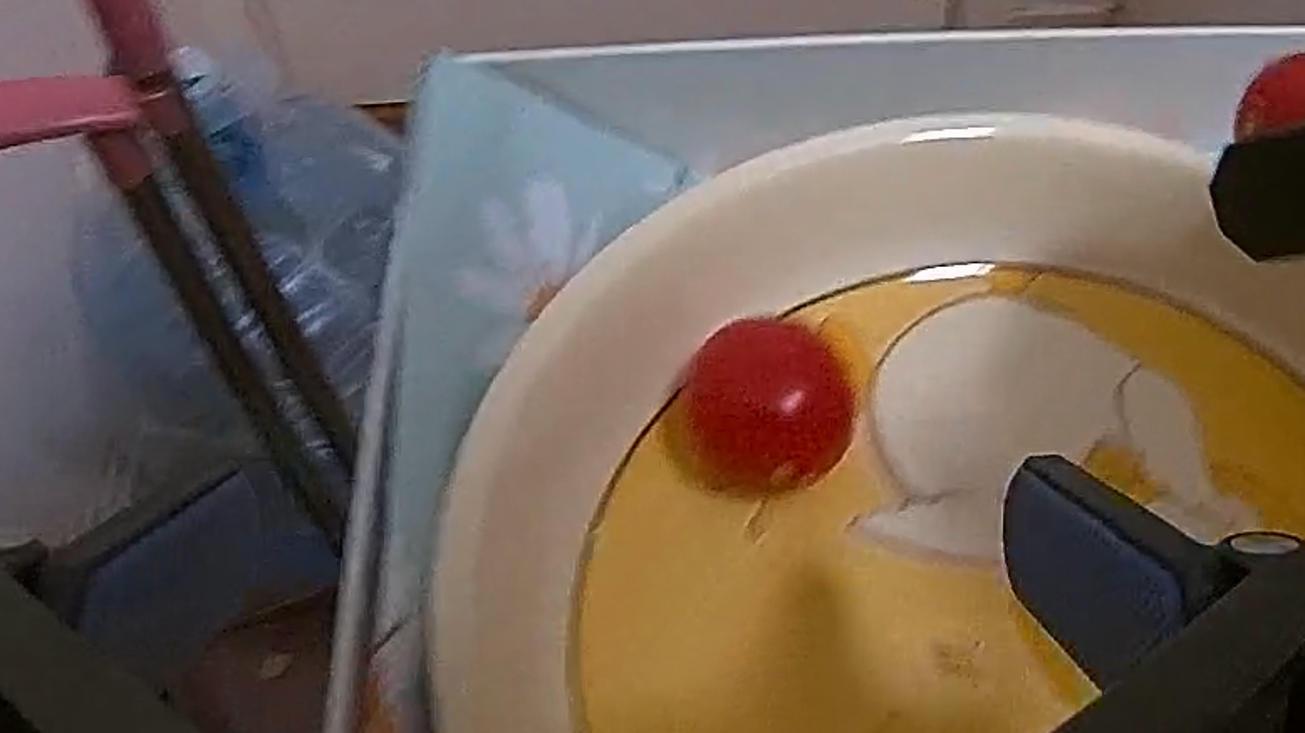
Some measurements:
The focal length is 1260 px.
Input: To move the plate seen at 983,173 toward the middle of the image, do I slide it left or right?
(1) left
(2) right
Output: 1
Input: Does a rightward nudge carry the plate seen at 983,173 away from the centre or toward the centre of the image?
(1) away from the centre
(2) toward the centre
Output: 1
